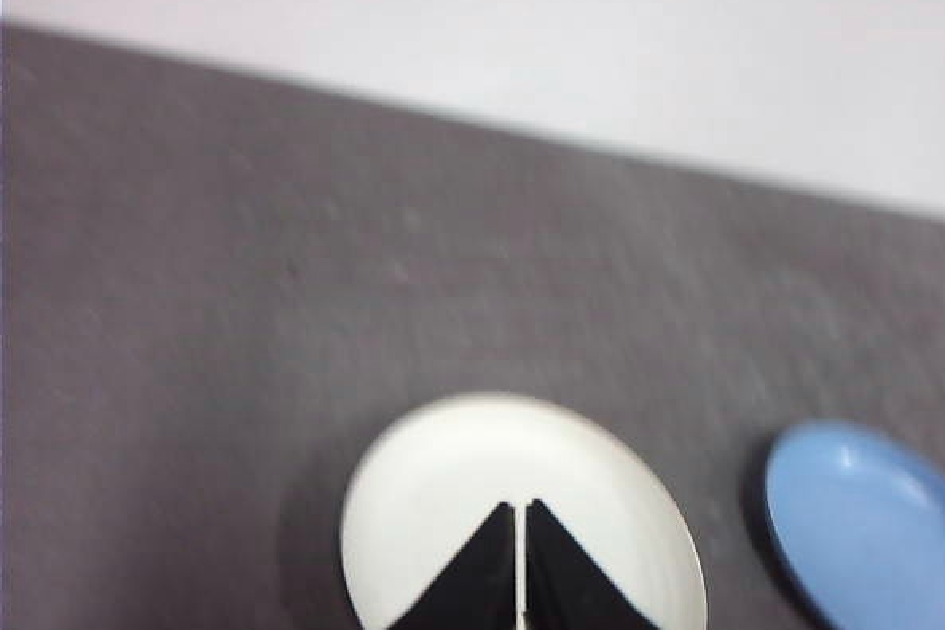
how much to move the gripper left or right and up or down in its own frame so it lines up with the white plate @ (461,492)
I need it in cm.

left by 3.7, down by 15.6

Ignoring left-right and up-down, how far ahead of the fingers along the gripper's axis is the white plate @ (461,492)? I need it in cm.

26.2

